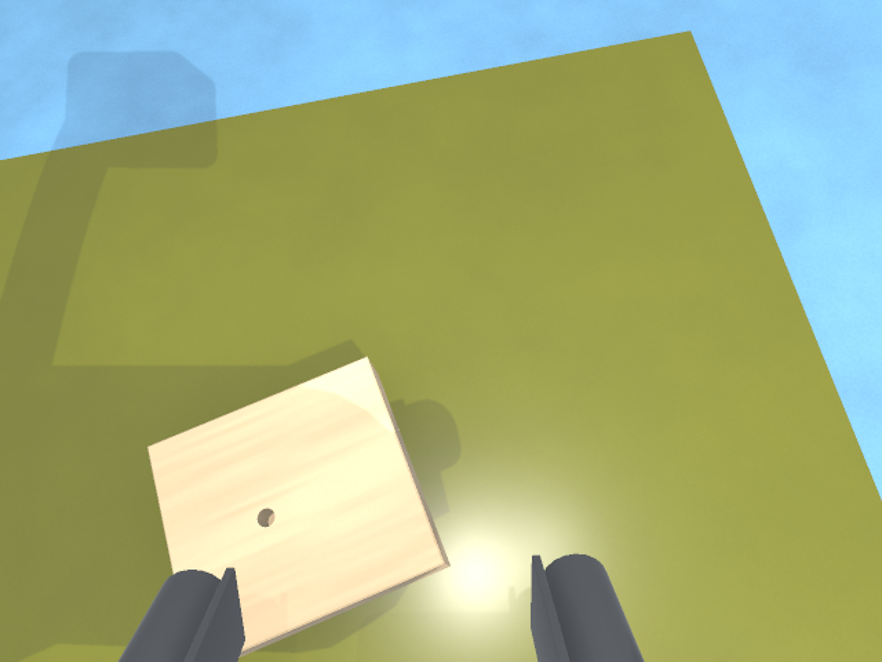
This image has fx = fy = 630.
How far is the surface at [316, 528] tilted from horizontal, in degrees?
0°
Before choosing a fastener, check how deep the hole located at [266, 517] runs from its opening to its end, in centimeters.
1 cm
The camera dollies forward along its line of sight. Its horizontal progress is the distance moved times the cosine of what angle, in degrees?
67°
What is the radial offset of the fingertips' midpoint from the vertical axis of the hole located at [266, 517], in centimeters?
5 cm
